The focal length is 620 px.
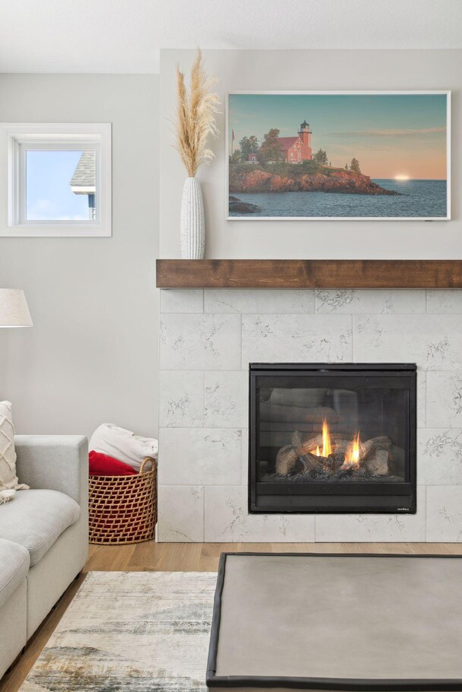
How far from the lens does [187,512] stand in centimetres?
334

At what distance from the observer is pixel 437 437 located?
334 centimetres

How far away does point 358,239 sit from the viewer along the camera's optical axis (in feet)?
11.2

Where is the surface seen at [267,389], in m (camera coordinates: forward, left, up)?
(3.38, -0.20, -0.24)

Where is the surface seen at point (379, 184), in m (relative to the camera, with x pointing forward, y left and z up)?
(3.42, -0.82, 0.89)

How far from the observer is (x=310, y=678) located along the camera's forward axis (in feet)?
4.49

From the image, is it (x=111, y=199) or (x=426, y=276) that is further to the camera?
(x=111, y=199)

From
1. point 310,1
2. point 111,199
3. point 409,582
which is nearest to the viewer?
point 409,582

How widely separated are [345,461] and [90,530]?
145 cm

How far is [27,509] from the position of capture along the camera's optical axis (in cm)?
236

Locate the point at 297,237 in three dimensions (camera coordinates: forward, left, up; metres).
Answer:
(3.42, -0.36, 0.60)

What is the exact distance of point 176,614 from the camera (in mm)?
2437

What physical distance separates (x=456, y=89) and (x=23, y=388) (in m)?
3.08

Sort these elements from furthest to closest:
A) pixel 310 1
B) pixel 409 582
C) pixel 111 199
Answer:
pixel 111 199 > pixel 310 1 > pixel 409 582

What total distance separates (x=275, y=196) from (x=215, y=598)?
2.25 meters

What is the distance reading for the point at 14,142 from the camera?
13.0 feet

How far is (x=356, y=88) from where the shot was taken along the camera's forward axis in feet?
11.2

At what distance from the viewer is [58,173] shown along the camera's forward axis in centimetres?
402

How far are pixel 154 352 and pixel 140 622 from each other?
1.86 metres

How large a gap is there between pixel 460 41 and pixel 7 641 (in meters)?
3.47

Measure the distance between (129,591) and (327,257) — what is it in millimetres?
1966

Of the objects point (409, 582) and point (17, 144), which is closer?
point (409, 582)

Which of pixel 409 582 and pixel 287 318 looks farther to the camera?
pixel 287 318
